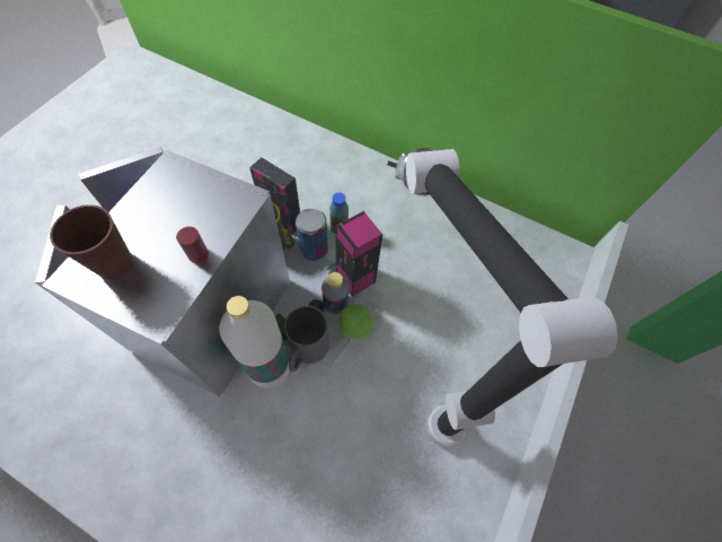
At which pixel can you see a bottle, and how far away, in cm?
[335, 293], 87.8 cm

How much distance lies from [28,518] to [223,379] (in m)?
1.023

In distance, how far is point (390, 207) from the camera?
43.28 inches

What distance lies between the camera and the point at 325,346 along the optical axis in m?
0.863

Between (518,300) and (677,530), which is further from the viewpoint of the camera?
(677,530)

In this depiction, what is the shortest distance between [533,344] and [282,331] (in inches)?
23.27

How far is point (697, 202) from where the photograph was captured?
1989 millimetres

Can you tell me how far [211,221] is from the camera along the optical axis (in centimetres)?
67.7

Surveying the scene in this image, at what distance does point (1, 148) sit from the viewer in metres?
1.139

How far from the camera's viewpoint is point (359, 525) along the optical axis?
770 millimetres

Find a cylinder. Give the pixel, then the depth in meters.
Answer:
(192, 244), 0.600 meters

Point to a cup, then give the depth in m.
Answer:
(86, 234), 0.605 m

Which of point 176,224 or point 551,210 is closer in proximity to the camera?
point 176,224

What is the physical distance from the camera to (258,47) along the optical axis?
1.159 meters

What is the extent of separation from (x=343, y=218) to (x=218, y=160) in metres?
0.405

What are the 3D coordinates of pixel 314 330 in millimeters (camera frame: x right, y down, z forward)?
(-100, 126, 932)

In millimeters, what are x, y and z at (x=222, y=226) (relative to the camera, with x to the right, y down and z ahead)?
(-214, -69, 674)

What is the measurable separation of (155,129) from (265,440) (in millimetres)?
883

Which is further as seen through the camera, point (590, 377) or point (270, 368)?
point (590, 377)

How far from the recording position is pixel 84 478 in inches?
31.02
